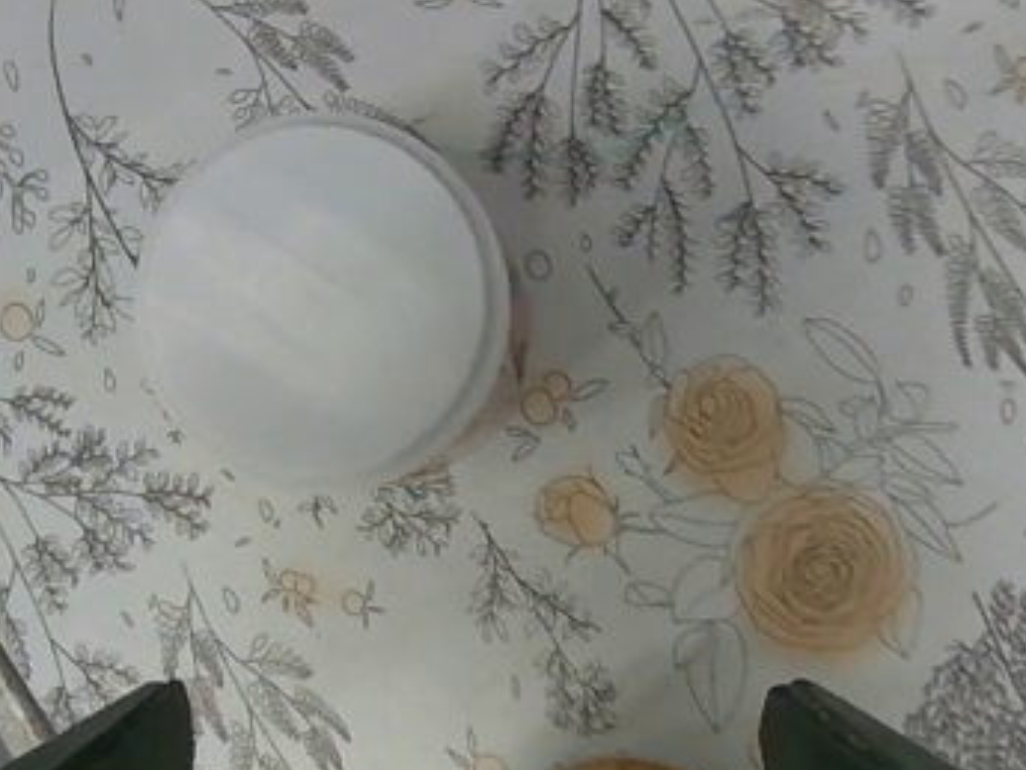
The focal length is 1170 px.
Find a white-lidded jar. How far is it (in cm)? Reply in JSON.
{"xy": [331, 322], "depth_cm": 20.1}
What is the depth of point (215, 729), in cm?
28.9
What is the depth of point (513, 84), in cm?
26.7
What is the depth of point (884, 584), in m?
0.27
